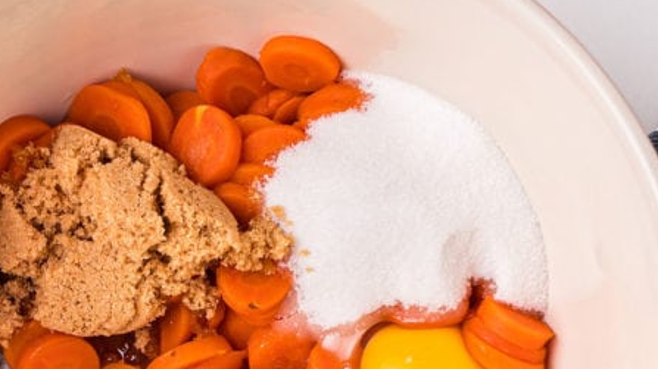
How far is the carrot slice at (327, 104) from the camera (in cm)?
66.9
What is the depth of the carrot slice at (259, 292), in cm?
66.1
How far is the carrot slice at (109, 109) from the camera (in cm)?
66.7
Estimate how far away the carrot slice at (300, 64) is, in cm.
67.0
